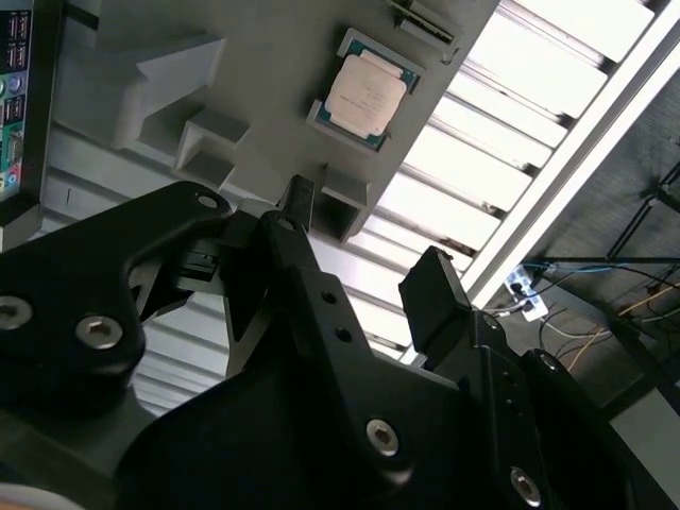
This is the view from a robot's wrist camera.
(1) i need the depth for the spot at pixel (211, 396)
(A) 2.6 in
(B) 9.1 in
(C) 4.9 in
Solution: (A)
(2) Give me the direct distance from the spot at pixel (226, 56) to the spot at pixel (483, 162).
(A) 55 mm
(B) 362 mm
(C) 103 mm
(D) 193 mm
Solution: (D)
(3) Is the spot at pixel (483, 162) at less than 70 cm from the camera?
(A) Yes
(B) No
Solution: (A)
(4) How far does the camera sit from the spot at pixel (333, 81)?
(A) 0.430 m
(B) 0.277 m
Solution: (B)
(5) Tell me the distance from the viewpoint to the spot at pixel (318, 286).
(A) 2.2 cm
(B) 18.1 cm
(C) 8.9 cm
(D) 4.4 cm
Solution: (C)
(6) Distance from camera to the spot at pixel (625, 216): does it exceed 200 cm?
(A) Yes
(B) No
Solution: (B)
